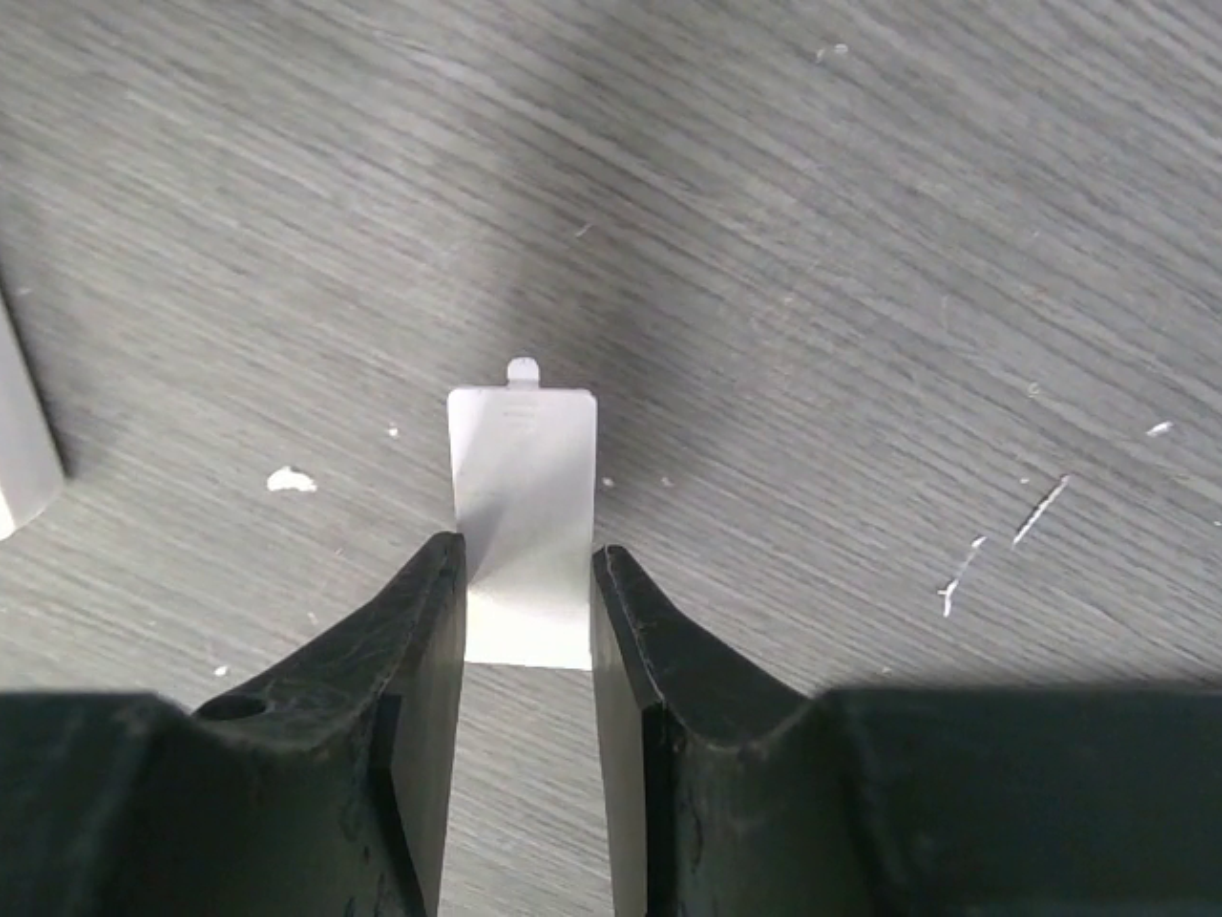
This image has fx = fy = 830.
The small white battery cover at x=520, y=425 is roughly 2.4 cm across.
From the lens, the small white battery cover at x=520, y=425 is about 13.3 cm away.
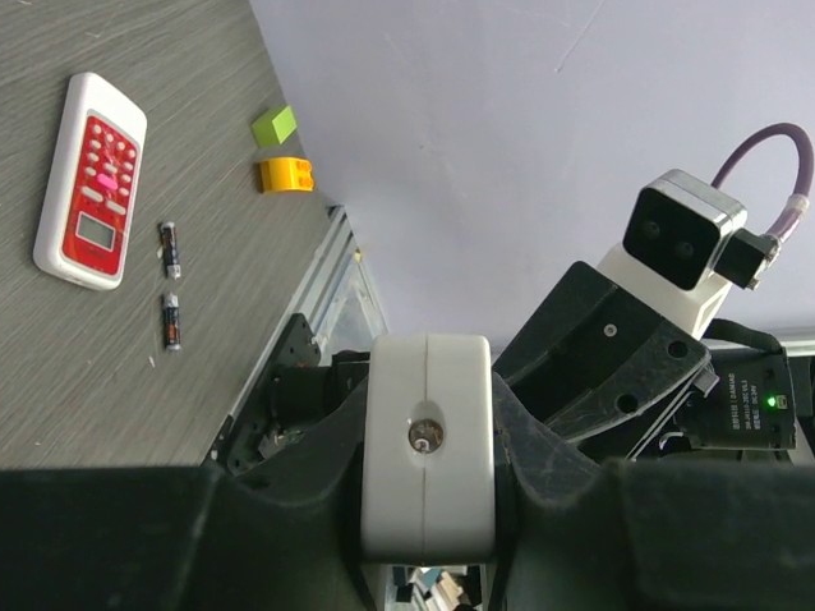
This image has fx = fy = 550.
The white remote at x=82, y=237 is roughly 5.1 cm across.
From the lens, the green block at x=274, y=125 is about 55.4 cm away.
